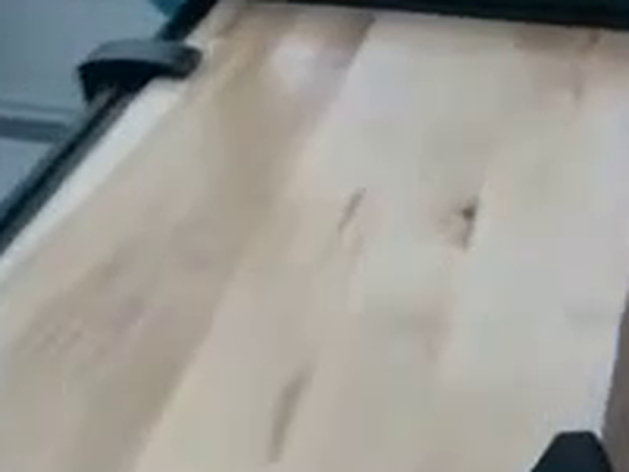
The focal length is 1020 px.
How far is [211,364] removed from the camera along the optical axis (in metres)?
0.378

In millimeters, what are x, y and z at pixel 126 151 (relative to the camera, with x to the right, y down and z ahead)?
(-85, -39, 509)

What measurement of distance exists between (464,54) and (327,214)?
6.82 inches

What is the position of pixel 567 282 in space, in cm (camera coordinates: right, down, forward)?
(10.2, 1.8, 40.0)

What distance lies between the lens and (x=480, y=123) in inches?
20.13

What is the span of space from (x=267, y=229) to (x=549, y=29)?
0.250 metres

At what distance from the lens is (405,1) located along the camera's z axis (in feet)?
2.067

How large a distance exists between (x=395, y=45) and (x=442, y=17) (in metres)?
0.049

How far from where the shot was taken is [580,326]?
37.7 cm

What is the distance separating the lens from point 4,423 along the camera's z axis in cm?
36.0

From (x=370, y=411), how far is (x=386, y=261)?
3.44 inches

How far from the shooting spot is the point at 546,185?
1.512ft

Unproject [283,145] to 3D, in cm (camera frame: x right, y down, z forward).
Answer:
(-1.2, -4.3, 50.4)

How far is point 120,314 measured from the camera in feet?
1.332

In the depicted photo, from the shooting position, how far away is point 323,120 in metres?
0.523

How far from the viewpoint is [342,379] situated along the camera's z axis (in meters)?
0.364
